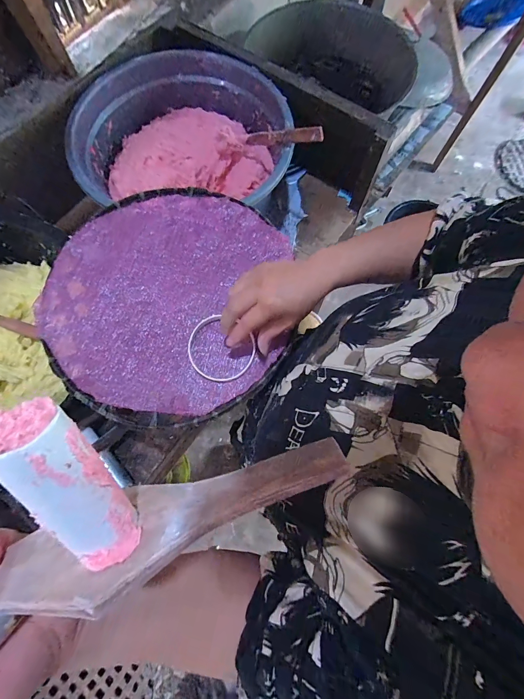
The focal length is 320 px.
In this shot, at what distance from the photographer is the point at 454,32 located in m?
1.352

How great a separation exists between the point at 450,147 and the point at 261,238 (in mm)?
1721

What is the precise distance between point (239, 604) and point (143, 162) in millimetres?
769

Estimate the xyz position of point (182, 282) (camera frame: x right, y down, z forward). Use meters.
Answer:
(-0.115, -0.096, 0.463)

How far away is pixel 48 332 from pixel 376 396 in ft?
1.373

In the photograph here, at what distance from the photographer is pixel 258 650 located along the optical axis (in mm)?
248

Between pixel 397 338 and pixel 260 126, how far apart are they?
63.9 cm

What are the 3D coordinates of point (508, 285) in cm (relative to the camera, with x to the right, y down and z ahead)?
(17.7, -4.6, 22.8)

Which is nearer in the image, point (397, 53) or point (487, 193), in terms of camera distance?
point (397, 53)

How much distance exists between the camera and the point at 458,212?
347 millimetres

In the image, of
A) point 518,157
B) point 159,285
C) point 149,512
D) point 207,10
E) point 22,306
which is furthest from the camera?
point 518,157

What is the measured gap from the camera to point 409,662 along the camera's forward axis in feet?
0.534

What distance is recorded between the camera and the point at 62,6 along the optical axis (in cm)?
70.8

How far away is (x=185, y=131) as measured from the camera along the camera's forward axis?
683mm

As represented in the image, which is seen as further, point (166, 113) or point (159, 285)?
point (166, 113)

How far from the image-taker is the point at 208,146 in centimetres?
65.2

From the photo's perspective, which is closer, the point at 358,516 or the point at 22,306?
the point at 358,516

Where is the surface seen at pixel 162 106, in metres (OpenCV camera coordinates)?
(-0.224, -0.543, 0.715)

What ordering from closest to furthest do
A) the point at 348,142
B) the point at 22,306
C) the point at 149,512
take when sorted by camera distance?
the point at 149,512 → the point at 22,306 → the point at 348,142

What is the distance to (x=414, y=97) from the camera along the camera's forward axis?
3.445 feet

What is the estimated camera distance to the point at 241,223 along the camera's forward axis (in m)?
0.480

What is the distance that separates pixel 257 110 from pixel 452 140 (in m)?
1.414

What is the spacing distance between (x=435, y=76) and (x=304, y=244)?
891mm
